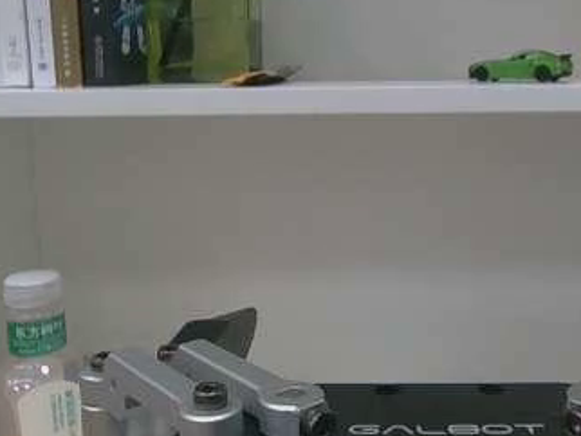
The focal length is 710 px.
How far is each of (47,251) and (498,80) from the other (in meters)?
0.506

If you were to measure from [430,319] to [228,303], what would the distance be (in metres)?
0.214

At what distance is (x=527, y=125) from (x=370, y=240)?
0.660ft

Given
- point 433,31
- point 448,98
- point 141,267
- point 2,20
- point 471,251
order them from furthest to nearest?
point 141,267 → point 471,251 → point 433,31 → point 2,20 → point 448,98

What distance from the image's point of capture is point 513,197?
2.340 feet

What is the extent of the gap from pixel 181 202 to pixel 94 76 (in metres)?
0.231

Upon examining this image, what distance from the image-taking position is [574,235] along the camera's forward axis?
714 mm

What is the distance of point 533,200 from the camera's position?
28.02 inches

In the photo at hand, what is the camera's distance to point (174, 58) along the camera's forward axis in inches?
23.75

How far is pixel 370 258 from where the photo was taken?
746mm

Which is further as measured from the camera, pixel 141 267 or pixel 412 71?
pixel 141 267

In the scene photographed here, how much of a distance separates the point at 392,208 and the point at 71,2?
36.2 centimetres

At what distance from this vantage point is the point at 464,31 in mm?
683

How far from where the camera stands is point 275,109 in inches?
19.19

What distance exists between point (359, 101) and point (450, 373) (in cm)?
39.6

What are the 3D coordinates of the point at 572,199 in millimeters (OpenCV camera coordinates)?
(293, -19, 706)

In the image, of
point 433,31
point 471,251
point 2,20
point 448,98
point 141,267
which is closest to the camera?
point 448,98

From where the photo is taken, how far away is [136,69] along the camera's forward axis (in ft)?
1.921

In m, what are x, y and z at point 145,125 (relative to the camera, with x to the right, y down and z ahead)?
(-0.146, -0.096, 0.744)

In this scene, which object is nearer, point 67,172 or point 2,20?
point 2,20

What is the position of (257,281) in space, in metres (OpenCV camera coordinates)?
(-0.033, 0.066, 0.767)

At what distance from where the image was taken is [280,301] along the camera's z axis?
0.769 metres

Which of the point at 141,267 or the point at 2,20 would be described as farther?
the point at 141,267
